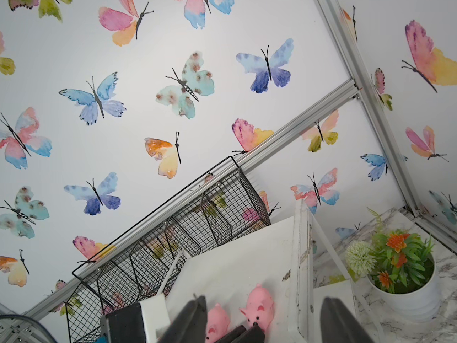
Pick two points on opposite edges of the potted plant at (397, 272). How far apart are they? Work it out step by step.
Physical size ≈ 12.5 cm
Edge pixels: (380, 295), (423, 240)
Apparent size = √((423 - 380)² + (295 - 240)²) = 70 px
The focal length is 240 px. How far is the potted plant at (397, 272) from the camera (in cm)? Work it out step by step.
Distance from the camera = focal length · physical size / apparent size = 240 · 12.5 / 70 = 42.9 cm
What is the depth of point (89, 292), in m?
0.729
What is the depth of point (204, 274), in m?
0.432
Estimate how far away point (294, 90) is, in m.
0.596
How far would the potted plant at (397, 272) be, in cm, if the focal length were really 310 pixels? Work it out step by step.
Distance from the camera = focal length · physical size / apparent size = 310 · 12.5 / 70 = 55.4 cm
